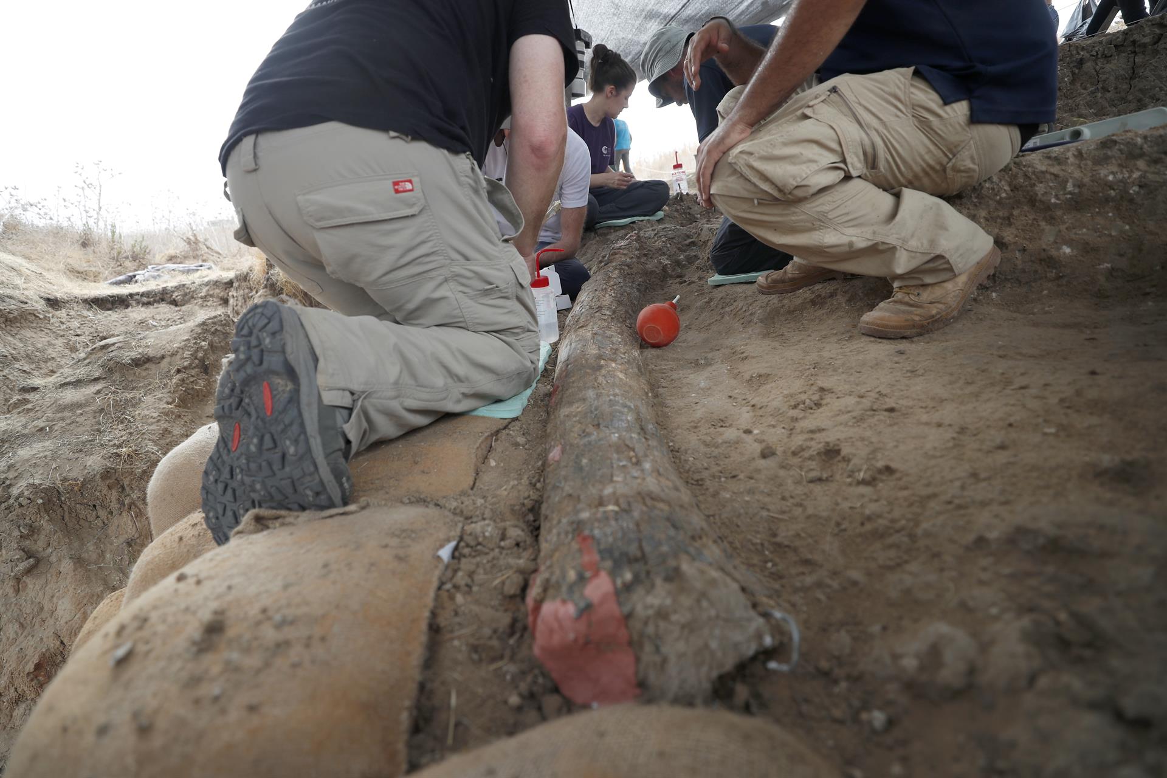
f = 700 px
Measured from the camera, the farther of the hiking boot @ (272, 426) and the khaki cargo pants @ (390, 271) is the khaki cargo pants.
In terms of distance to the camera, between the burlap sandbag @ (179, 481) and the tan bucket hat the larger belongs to the tan bucket hat.
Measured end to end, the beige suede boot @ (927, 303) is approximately 25cm.
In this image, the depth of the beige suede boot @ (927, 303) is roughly 112cm.
